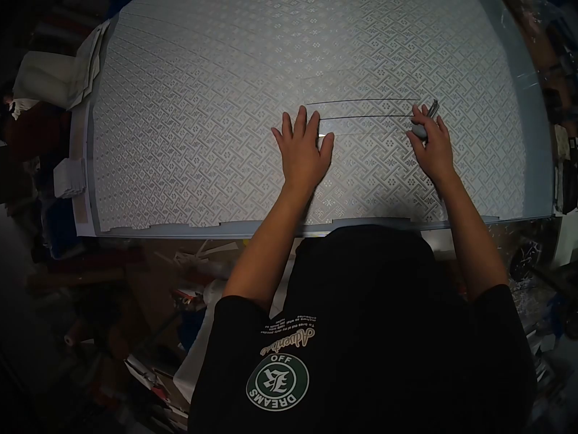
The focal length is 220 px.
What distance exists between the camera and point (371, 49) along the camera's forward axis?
386mm

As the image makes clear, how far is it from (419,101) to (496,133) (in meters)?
0.241

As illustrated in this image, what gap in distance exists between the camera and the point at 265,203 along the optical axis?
0.513m

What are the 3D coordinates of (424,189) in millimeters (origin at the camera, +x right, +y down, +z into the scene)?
(303, -61, 430)

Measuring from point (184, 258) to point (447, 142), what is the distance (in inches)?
77.03

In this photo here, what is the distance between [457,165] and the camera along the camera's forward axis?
39.7 cm

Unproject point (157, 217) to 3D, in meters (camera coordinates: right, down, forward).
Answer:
(-0.414, 0.002, 0.608)

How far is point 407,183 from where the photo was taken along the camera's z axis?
437mm

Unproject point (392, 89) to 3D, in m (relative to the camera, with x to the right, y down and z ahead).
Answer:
(0.230, -0.288, 0.399)

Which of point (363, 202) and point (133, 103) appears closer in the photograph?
point (363, 202)

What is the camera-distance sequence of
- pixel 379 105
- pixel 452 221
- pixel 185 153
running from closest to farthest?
pixel 452 221 < pixel 379 105 < pixel 185 153

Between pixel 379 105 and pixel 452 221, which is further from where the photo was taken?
pixel 379 105

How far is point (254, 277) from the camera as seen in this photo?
1.148 feet

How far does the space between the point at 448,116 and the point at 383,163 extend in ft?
0.695

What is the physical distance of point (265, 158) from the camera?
492 mm

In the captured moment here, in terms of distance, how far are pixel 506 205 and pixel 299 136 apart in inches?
22.55

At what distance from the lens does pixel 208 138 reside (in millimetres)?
514

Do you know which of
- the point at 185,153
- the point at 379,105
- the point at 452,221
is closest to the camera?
the point at 452,221

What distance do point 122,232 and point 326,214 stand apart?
771mm

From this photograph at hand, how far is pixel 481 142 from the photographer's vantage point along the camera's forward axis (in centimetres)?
36.6

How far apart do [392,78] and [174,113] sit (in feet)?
1.893

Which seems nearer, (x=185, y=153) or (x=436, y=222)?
(x=436, y=222)

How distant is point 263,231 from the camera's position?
1.314 feet
